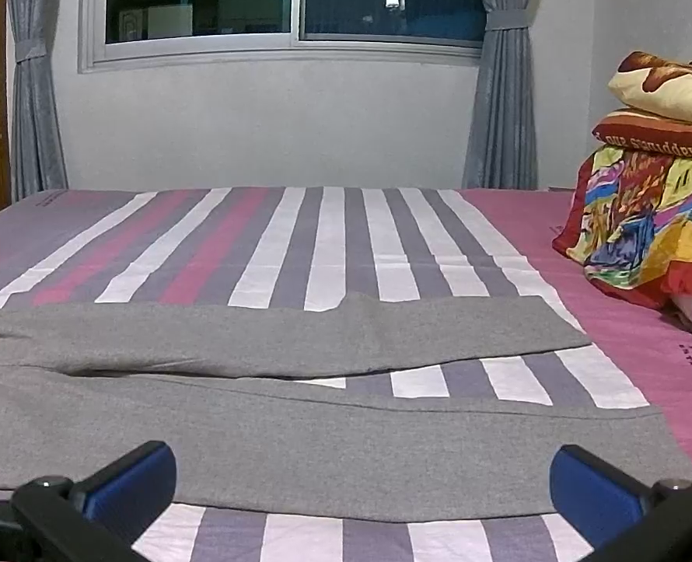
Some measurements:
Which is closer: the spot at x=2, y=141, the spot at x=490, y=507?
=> The spot at x=490, y=507 is the nearer one.
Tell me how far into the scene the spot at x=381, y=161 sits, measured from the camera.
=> Maybe 2.28m.
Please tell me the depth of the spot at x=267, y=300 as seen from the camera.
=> It's roughly 0.80m from the lens.
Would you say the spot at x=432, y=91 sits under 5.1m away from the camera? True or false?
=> True.
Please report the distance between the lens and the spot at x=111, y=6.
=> Looks like 2.01m.
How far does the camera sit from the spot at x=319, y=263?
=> The depth is 0.96m.
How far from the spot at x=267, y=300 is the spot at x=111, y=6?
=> ~1.87m
